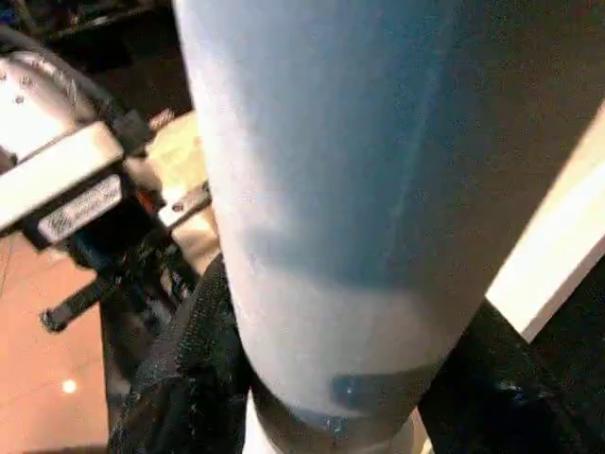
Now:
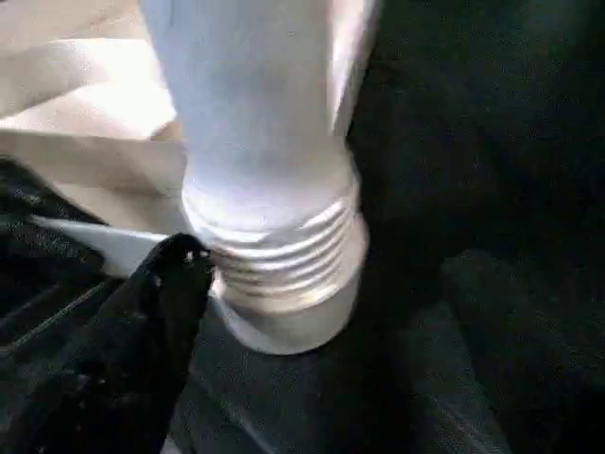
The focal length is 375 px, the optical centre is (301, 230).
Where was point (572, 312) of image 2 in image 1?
out of view
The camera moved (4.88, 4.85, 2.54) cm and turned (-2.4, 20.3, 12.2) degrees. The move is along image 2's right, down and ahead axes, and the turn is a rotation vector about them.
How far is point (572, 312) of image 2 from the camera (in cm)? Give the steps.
Same point in image 1: out of view, so can't triangulate
Estimated depth ≈ 15.6 cm
